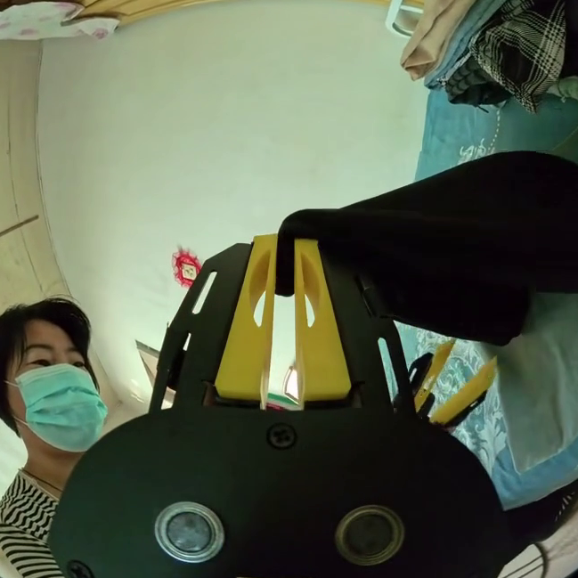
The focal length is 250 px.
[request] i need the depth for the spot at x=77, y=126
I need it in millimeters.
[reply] 822
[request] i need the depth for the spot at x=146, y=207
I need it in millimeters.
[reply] 1037
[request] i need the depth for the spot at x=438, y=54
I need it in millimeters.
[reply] 155
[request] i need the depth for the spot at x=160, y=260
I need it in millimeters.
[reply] 1212
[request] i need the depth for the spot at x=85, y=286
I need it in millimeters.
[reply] 1513
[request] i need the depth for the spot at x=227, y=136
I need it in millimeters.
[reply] 792
